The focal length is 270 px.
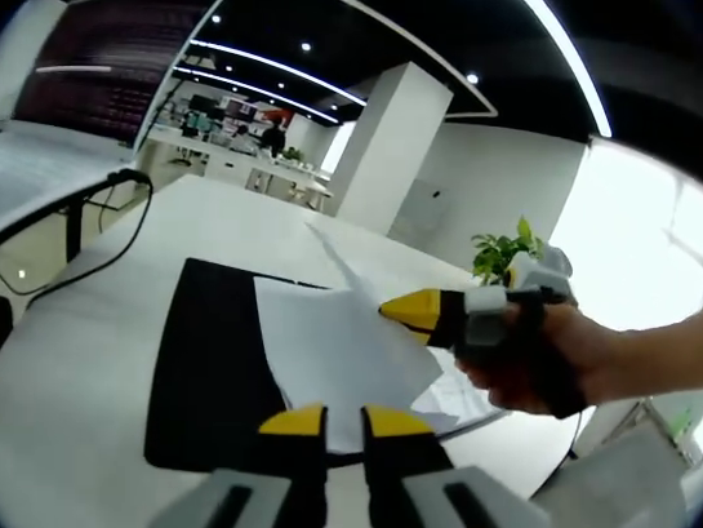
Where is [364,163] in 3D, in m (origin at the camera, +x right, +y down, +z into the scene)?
(0.144, -1.107, 2.842)

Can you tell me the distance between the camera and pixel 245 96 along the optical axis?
5750 millimetres

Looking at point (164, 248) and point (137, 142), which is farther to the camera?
point (164, 248)

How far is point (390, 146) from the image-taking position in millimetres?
2857

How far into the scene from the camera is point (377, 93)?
2937 mm

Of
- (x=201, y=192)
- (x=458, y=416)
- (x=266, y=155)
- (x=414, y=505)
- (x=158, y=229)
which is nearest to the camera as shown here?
(x=414, y=505)

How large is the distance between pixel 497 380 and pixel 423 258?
109.7 centimetres

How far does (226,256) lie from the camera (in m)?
0.427

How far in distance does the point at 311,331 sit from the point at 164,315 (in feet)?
0.601

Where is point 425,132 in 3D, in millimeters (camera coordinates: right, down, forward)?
(883, -1590, 2914)

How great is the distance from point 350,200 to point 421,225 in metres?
1.177

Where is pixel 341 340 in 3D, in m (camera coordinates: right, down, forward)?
(-0.013, 0.099, 0.346)

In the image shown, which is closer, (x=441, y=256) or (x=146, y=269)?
(x=146, y=269)

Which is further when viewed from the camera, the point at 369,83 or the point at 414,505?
the point at 369,83

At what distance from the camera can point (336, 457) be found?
0.181 m

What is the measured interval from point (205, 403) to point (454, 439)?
0.264 meters

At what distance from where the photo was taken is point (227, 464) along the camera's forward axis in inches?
5.37

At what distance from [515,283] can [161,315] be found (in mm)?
355

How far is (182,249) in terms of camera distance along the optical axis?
1.235 ft

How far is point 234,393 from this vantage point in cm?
19.9

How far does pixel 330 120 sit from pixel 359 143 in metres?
4.165

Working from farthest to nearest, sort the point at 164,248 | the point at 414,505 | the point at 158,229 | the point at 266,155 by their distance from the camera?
the point at 266,155, the point at 158,229, the point at 164,248, the point at 414,505

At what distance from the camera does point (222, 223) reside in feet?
1.827
